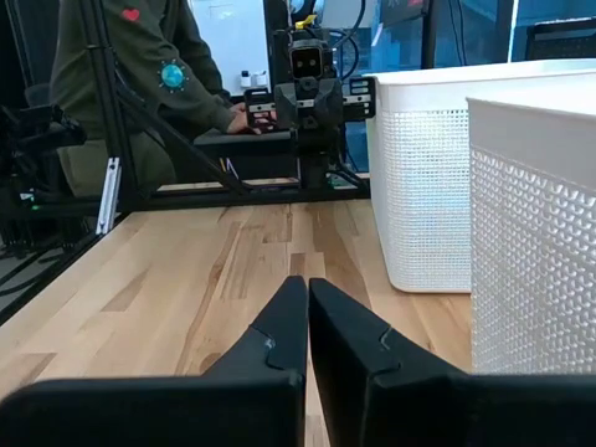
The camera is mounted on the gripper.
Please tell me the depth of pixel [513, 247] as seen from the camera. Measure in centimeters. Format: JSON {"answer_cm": 19}
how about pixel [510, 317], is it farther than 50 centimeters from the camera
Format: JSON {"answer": false}
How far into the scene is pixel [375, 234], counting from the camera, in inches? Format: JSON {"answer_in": 24}
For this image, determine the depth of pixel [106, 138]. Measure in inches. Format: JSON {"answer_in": 29}
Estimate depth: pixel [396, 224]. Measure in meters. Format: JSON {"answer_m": 0.41}
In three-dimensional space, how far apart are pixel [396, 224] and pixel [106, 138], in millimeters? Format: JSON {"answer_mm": 592}
